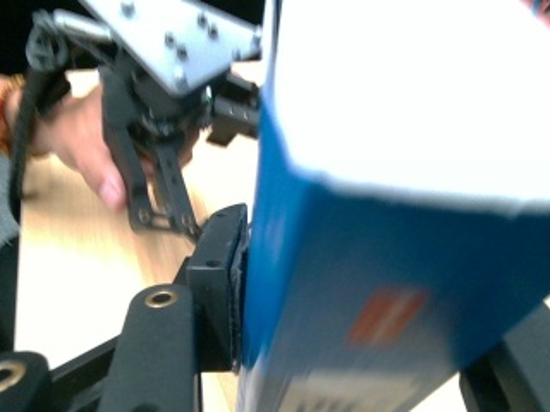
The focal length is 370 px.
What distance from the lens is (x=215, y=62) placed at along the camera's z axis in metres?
0.171

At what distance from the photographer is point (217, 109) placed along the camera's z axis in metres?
0.225

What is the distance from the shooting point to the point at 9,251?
1.190 feet

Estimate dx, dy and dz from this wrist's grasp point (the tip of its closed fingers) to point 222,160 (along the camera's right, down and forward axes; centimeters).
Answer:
(-6.6, -5.5, 28.4)

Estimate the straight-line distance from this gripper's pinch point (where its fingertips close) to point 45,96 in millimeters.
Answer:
219

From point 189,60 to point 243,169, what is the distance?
0.227m

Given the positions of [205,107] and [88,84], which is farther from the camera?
[88,84]

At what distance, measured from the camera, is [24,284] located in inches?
10.69

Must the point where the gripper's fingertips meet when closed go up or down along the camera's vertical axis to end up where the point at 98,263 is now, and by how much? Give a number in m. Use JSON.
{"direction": "down", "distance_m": 0.038}

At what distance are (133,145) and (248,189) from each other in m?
0.169

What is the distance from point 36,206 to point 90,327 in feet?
0.433

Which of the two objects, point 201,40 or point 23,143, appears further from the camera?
point 23,143

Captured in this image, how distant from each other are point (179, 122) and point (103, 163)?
0.190ft

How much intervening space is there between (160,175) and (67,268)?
131 mm

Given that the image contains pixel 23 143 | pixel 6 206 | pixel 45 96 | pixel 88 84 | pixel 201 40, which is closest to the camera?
pixel 201 40

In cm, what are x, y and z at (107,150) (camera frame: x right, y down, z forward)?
(-10.3, -3.5, 23.2)

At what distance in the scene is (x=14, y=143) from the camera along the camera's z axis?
0.884 feet

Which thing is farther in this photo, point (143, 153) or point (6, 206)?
point (6, 206)

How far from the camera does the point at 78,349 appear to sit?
0.801ft

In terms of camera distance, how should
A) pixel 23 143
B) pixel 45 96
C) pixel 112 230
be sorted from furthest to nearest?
1. pixel 112 230
2. pixel 23 143
3. pixel 45 96

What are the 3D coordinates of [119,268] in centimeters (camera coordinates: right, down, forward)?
(-12.0, 4.8, 29.0)

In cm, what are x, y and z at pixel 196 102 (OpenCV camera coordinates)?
(-4.3, -5.7, 20.7)

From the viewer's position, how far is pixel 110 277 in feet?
0.933

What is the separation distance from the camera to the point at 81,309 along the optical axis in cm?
26.4

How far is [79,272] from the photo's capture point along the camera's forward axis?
284mm

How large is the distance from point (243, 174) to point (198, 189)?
0.050 meters
